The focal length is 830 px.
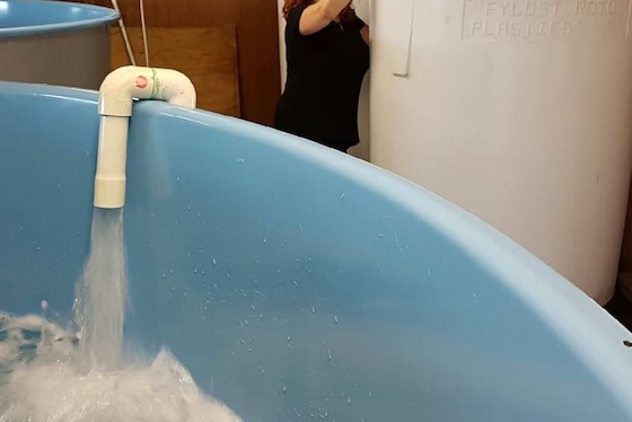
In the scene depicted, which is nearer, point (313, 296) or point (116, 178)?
point (313, 296)

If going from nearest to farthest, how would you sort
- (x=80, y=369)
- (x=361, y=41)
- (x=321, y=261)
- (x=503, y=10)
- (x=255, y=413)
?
(x=321, y=261), (x=255, y=413), (x=80, y=369), (x=503, y=10), (x=361, y=41)

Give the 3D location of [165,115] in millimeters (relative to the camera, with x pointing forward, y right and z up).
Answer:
(971, -177, 112)

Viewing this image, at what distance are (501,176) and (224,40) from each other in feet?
4.86

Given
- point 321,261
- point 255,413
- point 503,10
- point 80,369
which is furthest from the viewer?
point 503,10

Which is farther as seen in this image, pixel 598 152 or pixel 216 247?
pixel 598 152

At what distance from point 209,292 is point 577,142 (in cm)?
78

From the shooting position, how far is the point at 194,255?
0.95 meters

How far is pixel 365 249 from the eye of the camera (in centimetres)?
69

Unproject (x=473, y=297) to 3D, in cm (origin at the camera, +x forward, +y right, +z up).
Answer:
(55, 10, -6)

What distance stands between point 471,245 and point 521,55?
2.93 feet

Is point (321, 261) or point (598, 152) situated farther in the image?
point (598, 152)

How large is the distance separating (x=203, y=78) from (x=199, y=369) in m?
1.83

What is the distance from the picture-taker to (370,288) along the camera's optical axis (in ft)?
2.22

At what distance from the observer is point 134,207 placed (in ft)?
3.36

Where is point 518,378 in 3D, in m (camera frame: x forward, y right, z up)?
(0.50, 0.12, -0.10)

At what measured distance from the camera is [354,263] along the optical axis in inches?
27.7

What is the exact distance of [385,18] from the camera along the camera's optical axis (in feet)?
4.99

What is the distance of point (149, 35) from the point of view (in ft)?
8.54

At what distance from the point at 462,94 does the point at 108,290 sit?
69 cm

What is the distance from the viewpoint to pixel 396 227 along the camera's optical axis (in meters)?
0.65

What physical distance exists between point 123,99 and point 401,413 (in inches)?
21.8

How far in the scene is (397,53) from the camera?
149cm
